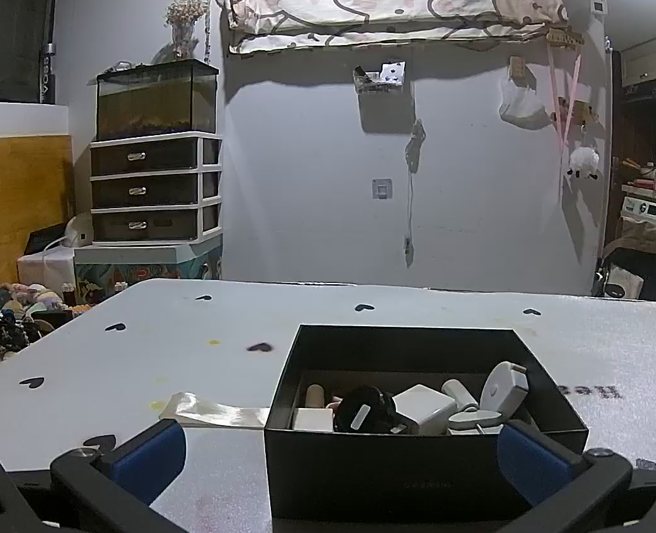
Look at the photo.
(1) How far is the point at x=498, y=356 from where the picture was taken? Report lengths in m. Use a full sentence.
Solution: From the lens, the point at x=498, y=356 is about 0.41 metres away.
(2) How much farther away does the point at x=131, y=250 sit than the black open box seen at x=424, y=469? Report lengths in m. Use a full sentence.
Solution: Compared with the black open box seen at x=424, y=469, the point at x=131, y=250 is farther from the lens by 0.88 metres.
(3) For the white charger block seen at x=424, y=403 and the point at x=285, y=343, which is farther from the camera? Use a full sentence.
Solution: Between the white charger block seen at x=424, y=403 and the point at x=285, y=343, the one lying at greater depth is the point at x=285, y=343.
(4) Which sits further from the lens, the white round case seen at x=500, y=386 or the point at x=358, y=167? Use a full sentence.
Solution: From the camera's viewpoint, the farther of the point at x=358, y=167 and the white round case seen at x=500, y=386 is the point at x=358, y=167.
